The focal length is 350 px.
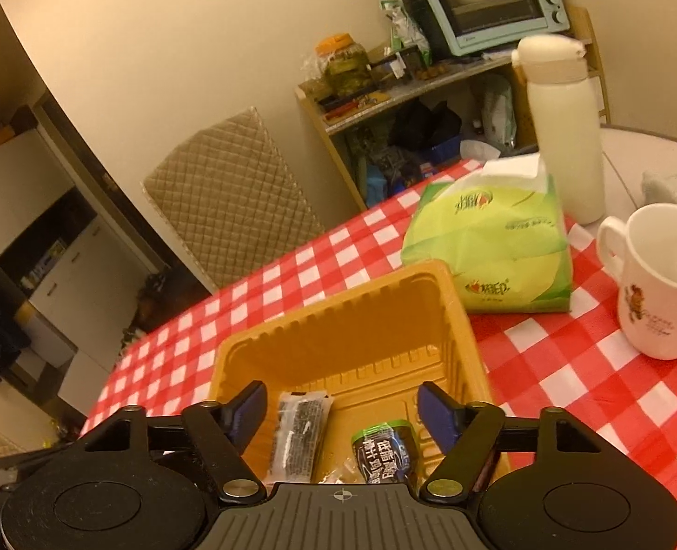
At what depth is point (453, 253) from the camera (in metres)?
0.252

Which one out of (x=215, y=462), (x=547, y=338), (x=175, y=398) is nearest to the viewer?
(x=215, y=462)

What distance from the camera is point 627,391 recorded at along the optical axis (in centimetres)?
16.7

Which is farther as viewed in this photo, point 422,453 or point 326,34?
point 326,34

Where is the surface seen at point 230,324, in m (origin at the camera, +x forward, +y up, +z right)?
(0.453, -0.065, -0.147)

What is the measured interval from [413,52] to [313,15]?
0.379 metres

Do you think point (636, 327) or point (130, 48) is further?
point (130, 48)

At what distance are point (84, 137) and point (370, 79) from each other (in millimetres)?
1042

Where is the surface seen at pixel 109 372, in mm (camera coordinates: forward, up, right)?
(1989, -646, -1620)

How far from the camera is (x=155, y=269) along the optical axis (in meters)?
2.935

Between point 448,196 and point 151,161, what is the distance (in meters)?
1.181

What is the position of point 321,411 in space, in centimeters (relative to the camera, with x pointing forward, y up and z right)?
(26.4, -10.9, -1.4)

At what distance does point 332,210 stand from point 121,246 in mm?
2332

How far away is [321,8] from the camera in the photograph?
0.889 metres

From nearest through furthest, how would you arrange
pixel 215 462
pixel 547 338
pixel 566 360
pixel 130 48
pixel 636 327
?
1. pixel 215 462
2. pixel 636 327
3. pixel 566 360
4. pixel 547 338
5. pixel 130 48

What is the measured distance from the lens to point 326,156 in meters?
1.203

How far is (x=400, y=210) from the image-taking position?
45.9cm

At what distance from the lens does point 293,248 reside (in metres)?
1.133

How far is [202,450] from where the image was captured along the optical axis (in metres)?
0.066

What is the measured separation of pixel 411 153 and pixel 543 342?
96.7 centimetres

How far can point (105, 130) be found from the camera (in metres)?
0.981

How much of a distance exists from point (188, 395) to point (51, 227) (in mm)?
2782

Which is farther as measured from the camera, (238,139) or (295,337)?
(238,139)
